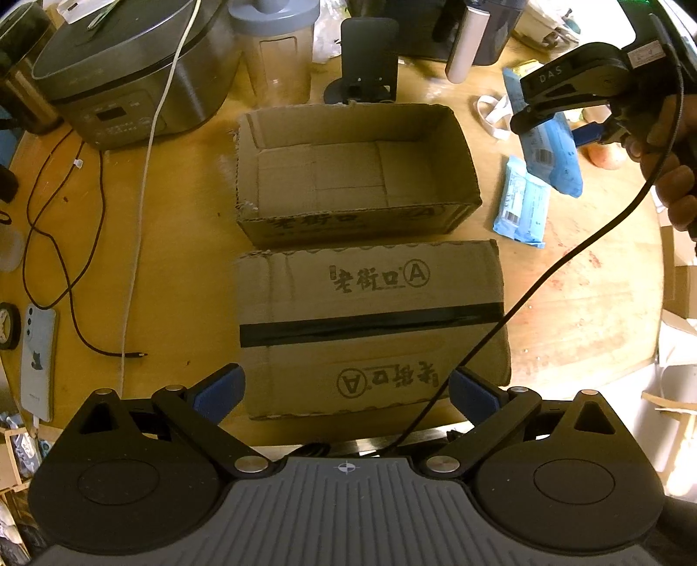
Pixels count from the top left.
Query: Which is farther from the spot the photo was taken from, the open box near (353,170) or the blue packet near (553,152)?
Result: Between the open box near (353,170) and the blue packet near (553,152), the more distant from the lens is the open box.
Query: Tell me the distance from the camera to the rice cooker near (130,74). Use m.
Result: From where the picture was taken, the rice cooker near (130,74) is about 0.200m away.
Query: Tell me: the spot at (383,448) or the spot at (517,130), which is nearer the camera?
Result: Between the spot at (383,448) and the spot at (517,130), the one closer to the camera is the spot at (517,130).
Query: How far back from the lens is the spot at (151,193) in m?
Result: The distance between the lens and the spot at (151,193) is 0.337m.
Query: depth of the spot at (491,39)
Use m.
Result: From the lens, the spot at (491,39) is about 0.345m away.
Query: Is the spot at (504,129) more remote from the camera than the spot at (342,453)?
Result: Yes
